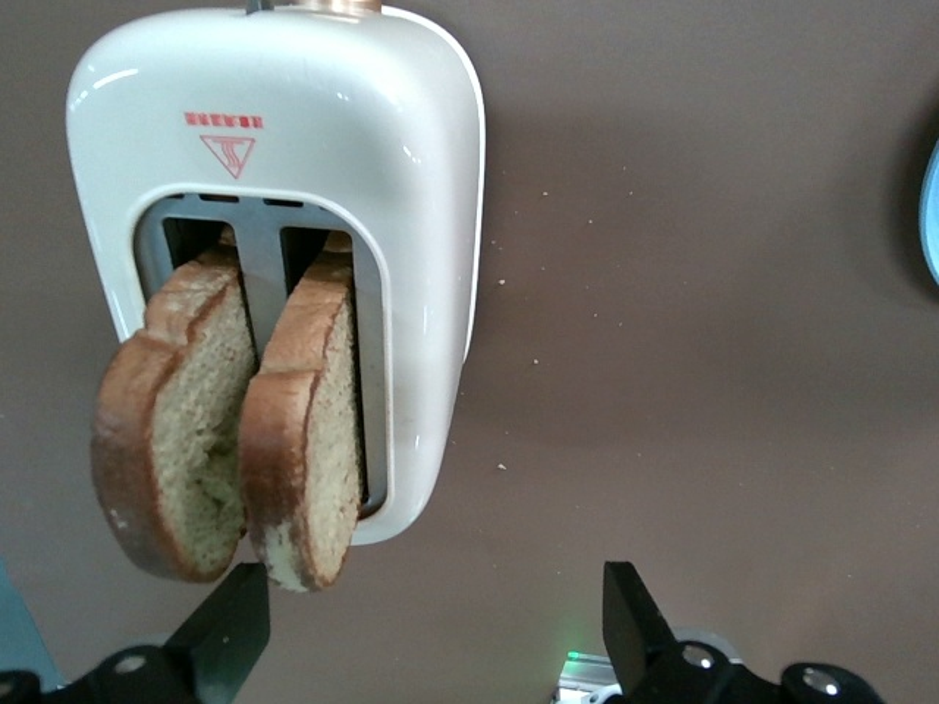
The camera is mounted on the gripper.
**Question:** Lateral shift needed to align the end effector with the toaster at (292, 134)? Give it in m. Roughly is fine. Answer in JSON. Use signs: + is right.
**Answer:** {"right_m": -0.04}

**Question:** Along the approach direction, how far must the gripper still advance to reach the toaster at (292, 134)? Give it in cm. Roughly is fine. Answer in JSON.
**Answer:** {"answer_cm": 2}

